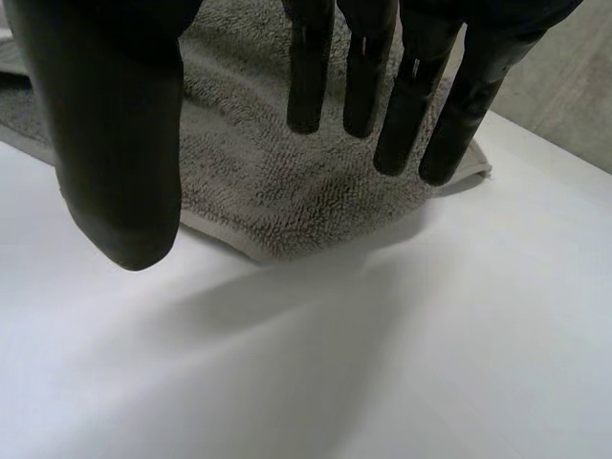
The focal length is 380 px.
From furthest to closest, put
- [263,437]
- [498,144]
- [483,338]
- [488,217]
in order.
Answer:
[498,144]
[488,217]
[483,338]
[263,437]

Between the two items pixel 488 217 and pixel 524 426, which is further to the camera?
pixel 488 217

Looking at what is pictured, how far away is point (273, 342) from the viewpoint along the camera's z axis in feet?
0.670

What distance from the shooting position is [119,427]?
0.538ft

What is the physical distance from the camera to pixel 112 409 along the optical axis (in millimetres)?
168

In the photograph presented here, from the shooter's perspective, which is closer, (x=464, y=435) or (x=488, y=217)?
(x=464, y=435)

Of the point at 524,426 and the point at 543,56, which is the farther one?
the point at 543,56

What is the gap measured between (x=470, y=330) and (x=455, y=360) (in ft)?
0.090

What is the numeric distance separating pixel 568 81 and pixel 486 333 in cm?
47.6

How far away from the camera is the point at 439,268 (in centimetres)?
26.6

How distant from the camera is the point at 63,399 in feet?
0.551

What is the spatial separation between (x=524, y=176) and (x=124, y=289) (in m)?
0.420

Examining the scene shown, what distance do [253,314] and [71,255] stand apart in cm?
11.2

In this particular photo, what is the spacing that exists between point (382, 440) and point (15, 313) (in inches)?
7.69

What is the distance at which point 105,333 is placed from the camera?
0.191m

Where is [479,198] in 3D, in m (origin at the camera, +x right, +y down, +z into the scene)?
(0.161, -0.026, 0.342)

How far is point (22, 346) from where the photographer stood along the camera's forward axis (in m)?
0.180

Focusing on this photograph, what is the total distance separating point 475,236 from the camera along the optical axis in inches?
11.83

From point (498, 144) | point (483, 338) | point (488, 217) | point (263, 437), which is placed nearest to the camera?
point (263, 437)

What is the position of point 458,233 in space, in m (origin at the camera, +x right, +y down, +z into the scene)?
(0.123, 0.006, 0.298)

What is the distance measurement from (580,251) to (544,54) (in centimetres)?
35.8

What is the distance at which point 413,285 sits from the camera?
249 millimetres

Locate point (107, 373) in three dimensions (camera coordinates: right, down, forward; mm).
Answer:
(-93, 70, 179)
